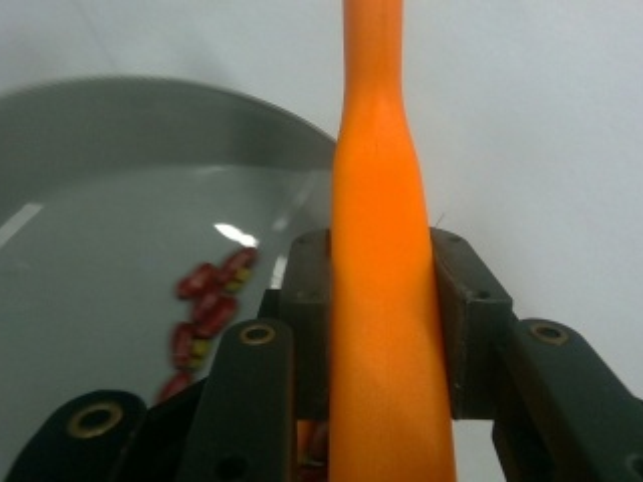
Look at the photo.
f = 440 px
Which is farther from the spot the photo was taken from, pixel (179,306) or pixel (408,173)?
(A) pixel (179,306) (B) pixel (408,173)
A

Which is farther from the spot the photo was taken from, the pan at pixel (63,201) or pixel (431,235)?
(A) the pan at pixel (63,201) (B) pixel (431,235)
A

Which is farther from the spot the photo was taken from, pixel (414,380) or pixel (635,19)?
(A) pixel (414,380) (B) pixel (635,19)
B

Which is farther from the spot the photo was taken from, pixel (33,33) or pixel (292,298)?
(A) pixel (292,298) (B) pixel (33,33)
B

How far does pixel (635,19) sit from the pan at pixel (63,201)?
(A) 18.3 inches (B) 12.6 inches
B

